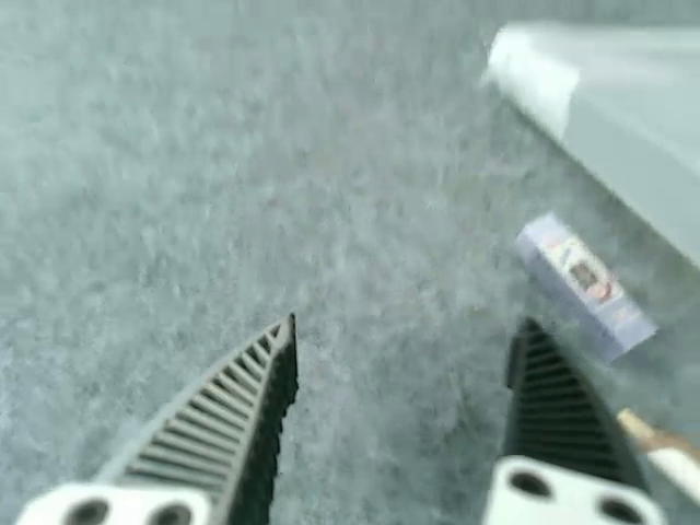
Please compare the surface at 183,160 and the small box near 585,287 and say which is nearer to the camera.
Of the surface at 183,160 and the small box near 585,287, nearest the camera position is the small box near 585,287.
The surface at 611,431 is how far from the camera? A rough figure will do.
Measured from the camera, the surface at 611,431 is 0.09 meters away.
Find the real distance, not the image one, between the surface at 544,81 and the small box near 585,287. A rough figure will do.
The 3D distance between the surface at 544,81 and the small box near 585,287 comes to 0.11 meters.
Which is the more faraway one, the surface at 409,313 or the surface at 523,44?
As for the surface at 409,313 and the surface at 523,44, the farther away is the surface at 523,44.
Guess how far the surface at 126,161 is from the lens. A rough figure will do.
The z-distance from the camera to the surface at 126,161 is 0.24 meters.
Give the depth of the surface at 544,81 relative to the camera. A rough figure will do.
The surface at 544,81 appears at a camera distance of 0.23 meters.
